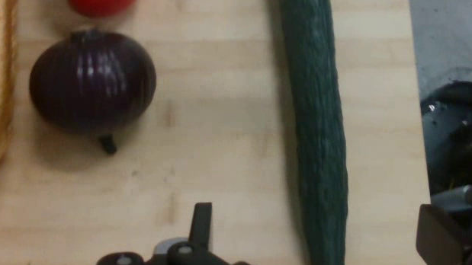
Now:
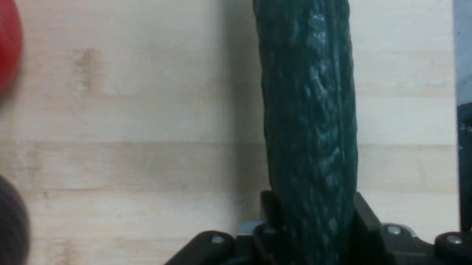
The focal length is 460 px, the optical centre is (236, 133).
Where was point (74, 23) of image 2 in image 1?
out of view
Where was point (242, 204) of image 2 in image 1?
[278, 77]
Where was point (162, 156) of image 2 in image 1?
[227, 48]
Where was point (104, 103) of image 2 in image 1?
[189, 17]
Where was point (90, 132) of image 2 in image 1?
[181, 35]
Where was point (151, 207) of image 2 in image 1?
[221, 79]
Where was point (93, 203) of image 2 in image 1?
[184, 77]
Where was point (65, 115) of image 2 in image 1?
[165, 25]
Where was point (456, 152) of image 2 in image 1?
[413, 43]
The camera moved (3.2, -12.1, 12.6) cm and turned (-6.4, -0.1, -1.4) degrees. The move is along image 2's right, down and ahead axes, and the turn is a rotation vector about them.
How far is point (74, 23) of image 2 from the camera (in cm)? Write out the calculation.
In image 1: out of view, so can't triangulate
Depth ≈ 23.8 cm
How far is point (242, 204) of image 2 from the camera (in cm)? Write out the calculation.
In image 1: (278, 77)
Lens distortion: small
Corrected for the turn = (278, 77) rotated by (6.4, 0.1, 1.4) degrees = (282, 25)
Disparity in y = 25 - 204 = -179 px
Pixels from centre = 25 - 133 = -108 px
Depth = (focal length × move down - pixels from centre × move ahead) / disparity = (460 × (-12.1) - (-108) × 12.6) / (-179) = (-5566 - (-1360.8)) / (-179) = -4205.2 / (-179) = 23.5 cm
